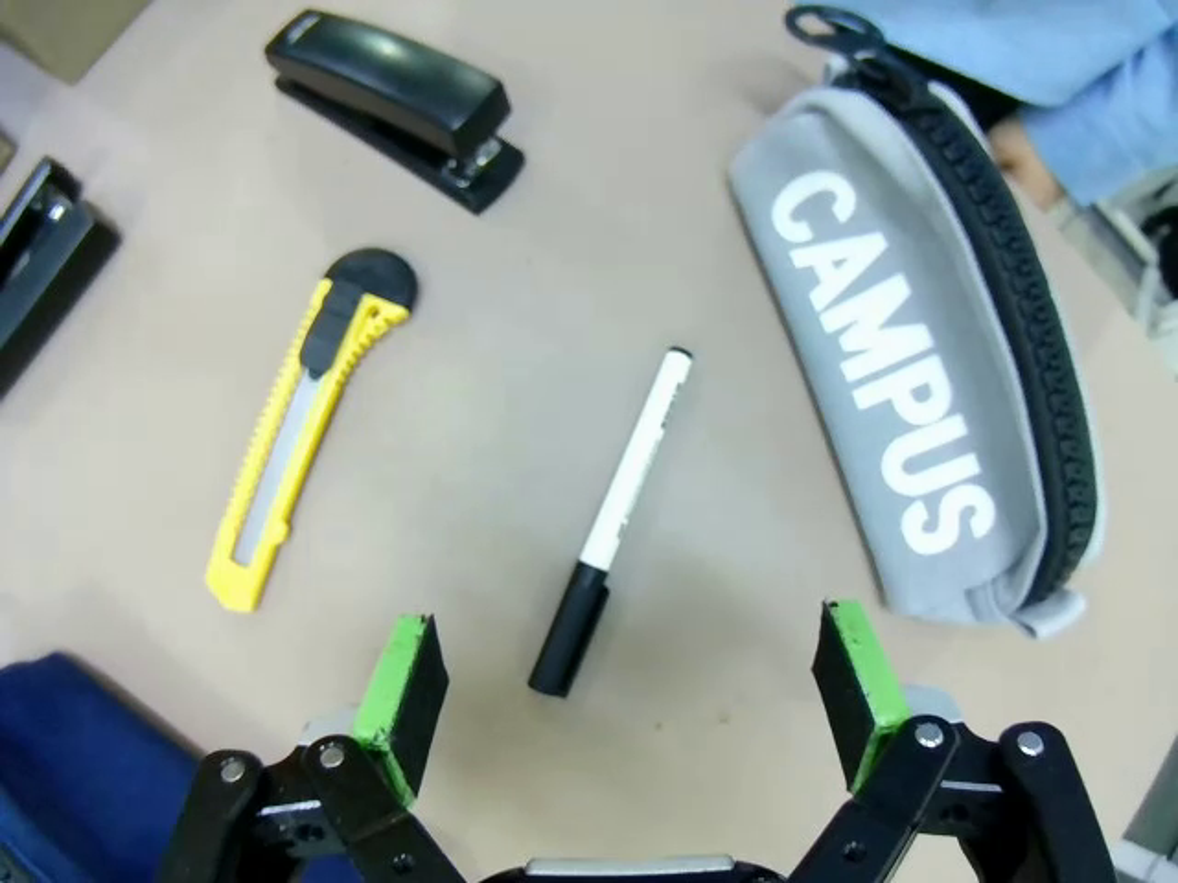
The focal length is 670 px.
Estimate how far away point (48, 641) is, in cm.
21.7
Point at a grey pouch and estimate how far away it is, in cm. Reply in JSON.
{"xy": [886, 229], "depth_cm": 21.5}
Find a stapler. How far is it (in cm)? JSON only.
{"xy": [427, 109], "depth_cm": 20.5}
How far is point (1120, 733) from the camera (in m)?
0.269
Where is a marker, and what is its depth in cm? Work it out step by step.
Position in the image: (586, 593)
Opposite edges: (546, 693), (685, 350)
Apparent size = sqrt((685 - 546)^2 + (693 - 350)^2) = 370 px
Real size: about 13.7 cm
Distance = focal length * real size / apparent size = 670 * 13.7 / 370 = 24.8 cm
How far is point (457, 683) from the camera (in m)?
0.237
